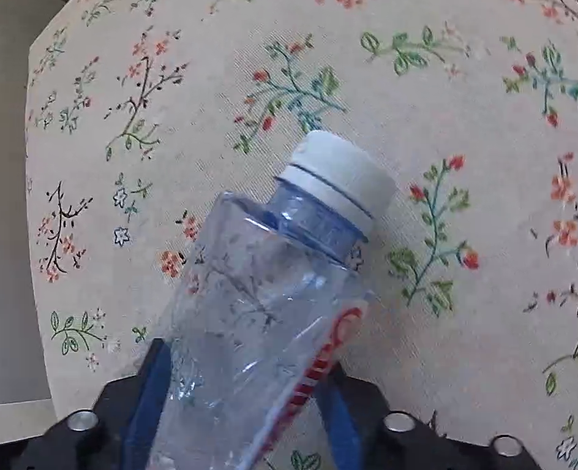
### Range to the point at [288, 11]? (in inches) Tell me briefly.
Roughly 6.1 inches from the viewpoint.

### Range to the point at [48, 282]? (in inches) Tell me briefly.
Roughly 6.9 inches from the viewpoint.

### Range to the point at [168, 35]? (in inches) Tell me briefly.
Roughly 7.0 inches from the viewpoint.

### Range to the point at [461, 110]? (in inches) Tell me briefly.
Roughly 5.0 inches from the viewpoint.

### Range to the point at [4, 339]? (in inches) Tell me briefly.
Roughly 10.3 inches from the viewpoint.

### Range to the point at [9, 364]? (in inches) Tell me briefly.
Roughly 10.0 inches from the viewpoint.

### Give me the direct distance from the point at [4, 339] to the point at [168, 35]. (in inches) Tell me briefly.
About 11.5 inches.

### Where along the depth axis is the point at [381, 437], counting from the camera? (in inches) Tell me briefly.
Estimated at 2.9 inches.

